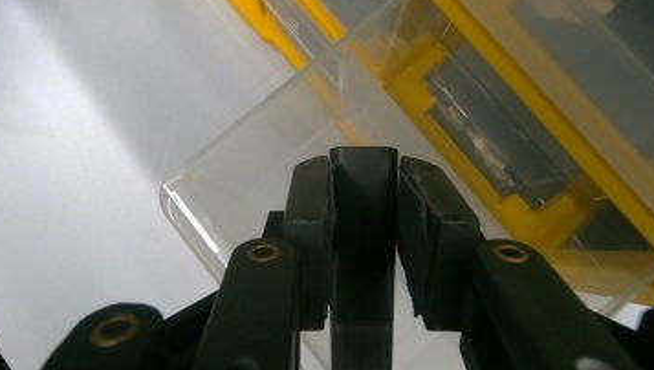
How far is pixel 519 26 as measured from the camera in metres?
0.115

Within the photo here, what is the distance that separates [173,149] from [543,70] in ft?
0.929

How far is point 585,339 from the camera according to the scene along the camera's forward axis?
0.169ft

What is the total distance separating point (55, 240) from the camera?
12.31 inches

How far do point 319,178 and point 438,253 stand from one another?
34 mm

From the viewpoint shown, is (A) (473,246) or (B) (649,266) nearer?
(A) (473,246)

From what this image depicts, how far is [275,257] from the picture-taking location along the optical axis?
2.84 inches

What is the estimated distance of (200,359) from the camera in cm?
5.0

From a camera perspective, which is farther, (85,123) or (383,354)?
(85,123)

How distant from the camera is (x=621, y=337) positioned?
0.064 meters

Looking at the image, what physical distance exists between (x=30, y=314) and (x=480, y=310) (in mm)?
354

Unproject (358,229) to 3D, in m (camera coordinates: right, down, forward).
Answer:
(0.008, 0.012, 0.104)

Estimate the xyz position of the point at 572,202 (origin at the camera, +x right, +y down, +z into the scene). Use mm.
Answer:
(125, 9, 200)

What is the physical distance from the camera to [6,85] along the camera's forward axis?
32.8 cm

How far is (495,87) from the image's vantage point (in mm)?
203

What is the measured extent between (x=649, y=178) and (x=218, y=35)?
0.320 meters

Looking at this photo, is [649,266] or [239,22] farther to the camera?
[239,22]

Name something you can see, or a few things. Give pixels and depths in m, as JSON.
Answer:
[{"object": "small dark block", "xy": [363, 262], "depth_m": 0.103}]
